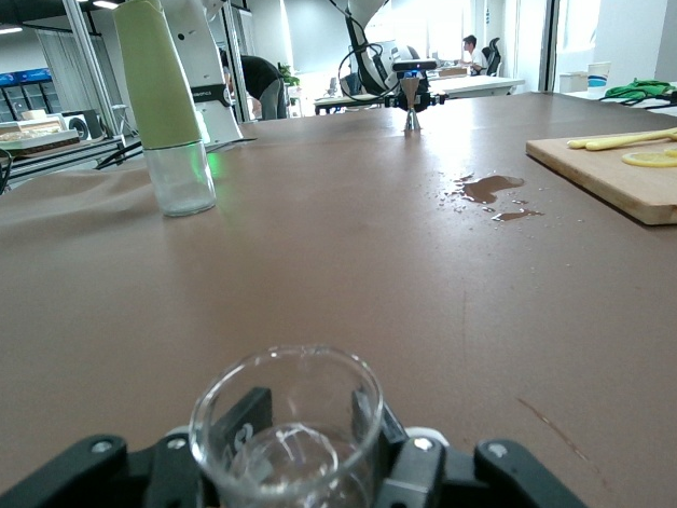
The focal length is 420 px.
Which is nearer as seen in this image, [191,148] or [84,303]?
[84,303]

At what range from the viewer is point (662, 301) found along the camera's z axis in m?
0.23

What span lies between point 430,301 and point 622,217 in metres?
0.22

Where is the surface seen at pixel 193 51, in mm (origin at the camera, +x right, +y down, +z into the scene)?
(-339, -474, 974)

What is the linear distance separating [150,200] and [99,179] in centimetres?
21.5

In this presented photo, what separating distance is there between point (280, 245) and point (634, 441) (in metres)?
0.29

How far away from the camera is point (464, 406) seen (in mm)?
180

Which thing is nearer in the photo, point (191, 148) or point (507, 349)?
point (507, 349)

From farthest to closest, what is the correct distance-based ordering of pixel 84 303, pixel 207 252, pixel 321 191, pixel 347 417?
pixel 321 191
pixel 207 252
pixel 84 303
pixel 347 417

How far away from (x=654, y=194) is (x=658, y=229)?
0.120 ft

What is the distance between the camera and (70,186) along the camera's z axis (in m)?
0.72

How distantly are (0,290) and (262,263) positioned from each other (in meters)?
0.23

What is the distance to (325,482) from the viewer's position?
11.6cm

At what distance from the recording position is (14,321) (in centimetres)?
30.2

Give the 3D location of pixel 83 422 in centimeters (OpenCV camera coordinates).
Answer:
(-12.1, 8.0, 19.8)

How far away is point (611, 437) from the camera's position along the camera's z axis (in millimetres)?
156

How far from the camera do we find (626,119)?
800 millimetres

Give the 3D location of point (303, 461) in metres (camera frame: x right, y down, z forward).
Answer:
(-0.012, 0.073, 0.147)

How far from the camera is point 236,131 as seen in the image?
1.08 metres

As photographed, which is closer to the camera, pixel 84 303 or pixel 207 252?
pixel 84 303

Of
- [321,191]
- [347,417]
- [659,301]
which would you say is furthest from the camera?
[321,191]

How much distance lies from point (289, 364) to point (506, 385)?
0.10 meters

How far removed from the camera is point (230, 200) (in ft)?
1.85
